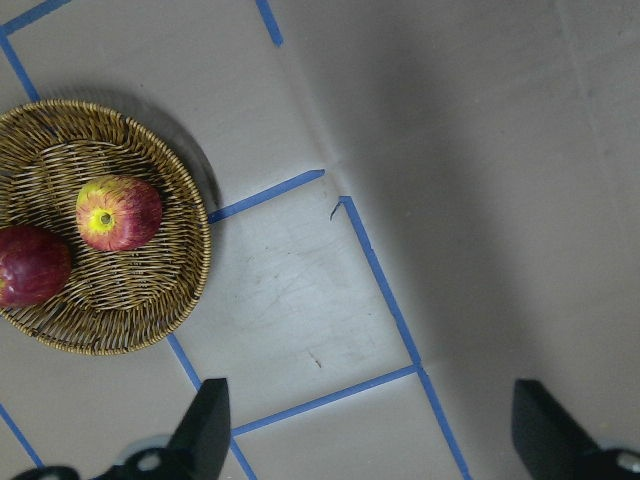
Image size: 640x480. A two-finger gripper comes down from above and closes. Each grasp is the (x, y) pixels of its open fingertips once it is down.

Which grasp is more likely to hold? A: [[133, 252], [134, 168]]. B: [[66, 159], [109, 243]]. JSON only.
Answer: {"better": "A", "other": "slips"}

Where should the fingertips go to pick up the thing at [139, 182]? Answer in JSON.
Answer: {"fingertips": [[92, 170], [157, 246]]}

